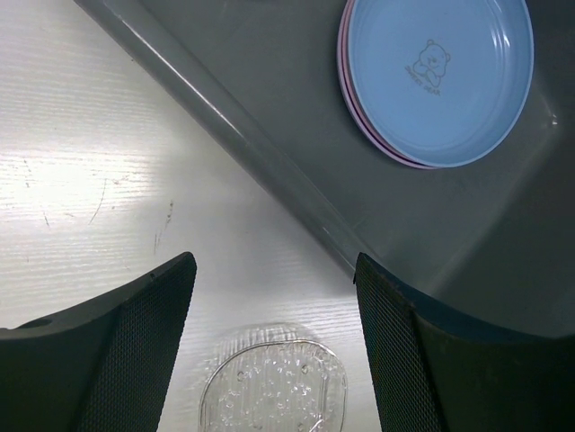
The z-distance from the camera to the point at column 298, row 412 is 35.4 cm.
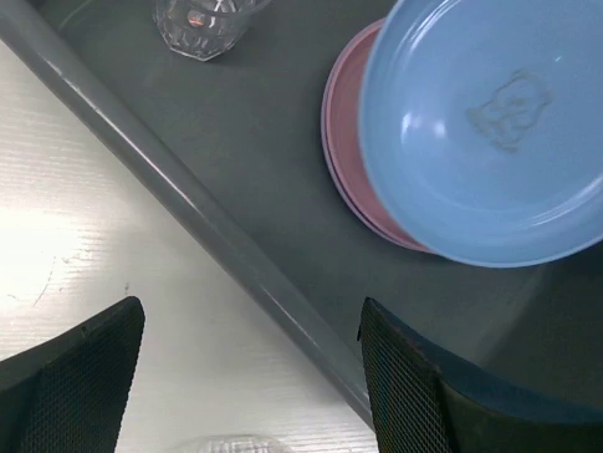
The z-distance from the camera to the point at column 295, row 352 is 39.1 cm.
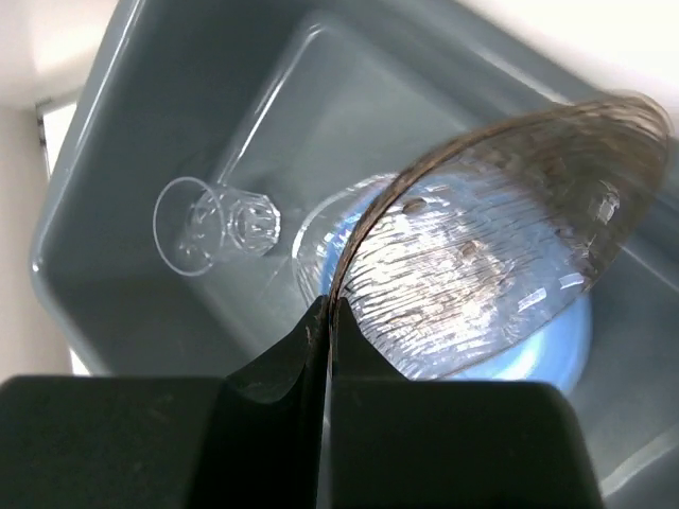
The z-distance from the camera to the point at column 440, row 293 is 17.0 cm.
